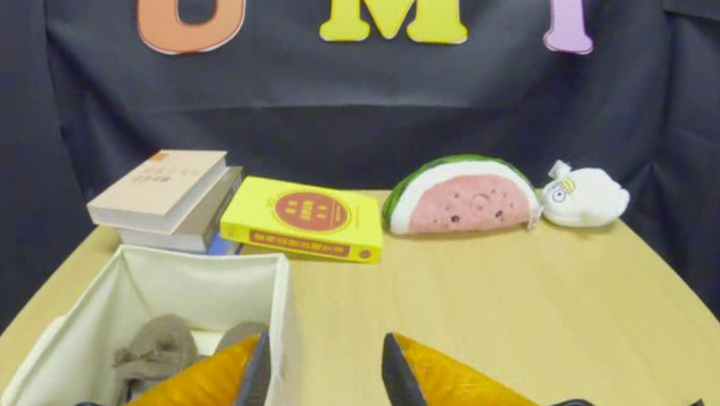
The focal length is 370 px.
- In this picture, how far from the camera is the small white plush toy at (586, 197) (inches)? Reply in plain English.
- Around 25.3 inches.
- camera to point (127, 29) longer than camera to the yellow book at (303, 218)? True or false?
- true
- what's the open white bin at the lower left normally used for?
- It's normally used for storing and carrying loose items.
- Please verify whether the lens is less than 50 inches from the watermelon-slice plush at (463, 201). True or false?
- true
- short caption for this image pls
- Tabletop with books, plush toys and a bin
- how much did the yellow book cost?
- Can't tell, no price is readable in the photo.
